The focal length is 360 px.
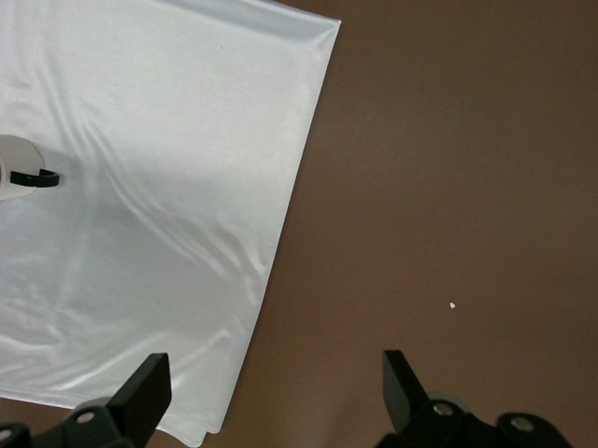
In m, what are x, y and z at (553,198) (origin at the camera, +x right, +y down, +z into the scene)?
(0.388, -0.042, 0.550)

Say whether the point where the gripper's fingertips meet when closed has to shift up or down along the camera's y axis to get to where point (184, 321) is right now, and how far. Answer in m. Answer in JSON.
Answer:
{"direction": "down", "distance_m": 0.094}

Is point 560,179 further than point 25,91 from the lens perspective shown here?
Yes

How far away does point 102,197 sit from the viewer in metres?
0.534

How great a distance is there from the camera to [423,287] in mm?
574

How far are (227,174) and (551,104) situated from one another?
1.593 feet

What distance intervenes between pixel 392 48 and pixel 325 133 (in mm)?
149

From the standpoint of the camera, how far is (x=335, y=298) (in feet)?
1.887

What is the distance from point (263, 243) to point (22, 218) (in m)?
0.363

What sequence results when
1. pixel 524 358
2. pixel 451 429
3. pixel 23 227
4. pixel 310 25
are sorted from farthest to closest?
1. pixel 524 358
2. pixel 23 227
3. pixel 310 25
4. pixel 451 429

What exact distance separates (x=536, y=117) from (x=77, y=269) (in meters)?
0.730

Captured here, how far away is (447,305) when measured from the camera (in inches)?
22.89

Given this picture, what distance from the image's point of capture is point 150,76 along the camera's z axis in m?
0.504

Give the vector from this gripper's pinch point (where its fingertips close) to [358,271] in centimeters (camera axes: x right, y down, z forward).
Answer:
(10.0, 1.2, 40.3)

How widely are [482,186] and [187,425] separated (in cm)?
62.0

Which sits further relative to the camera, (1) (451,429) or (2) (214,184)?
(2) (214,184)

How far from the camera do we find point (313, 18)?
19.39 inches

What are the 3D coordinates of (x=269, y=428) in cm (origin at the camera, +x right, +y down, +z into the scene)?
(-5.5, 35.2, 62.1)

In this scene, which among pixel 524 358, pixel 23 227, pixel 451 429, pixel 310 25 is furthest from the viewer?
pixel 524 358

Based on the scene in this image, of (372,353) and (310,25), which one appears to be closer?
(310,25)

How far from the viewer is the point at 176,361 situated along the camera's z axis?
1.931 ft

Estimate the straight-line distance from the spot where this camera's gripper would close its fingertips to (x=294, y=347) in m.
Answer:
0.449

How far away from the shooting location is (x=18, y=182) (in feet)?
1.483

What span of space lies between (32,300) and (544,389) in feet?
2.819

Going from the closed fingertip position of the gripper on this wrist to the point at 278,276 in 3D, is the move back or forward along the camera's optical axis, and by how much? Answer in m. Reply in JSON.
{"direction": "forward", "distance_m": 0.402}

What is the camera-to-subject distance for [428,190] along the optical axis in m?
0.544

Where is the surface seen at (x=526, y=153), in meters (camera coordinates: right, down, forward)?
(0.337, -0.108, 0.536)
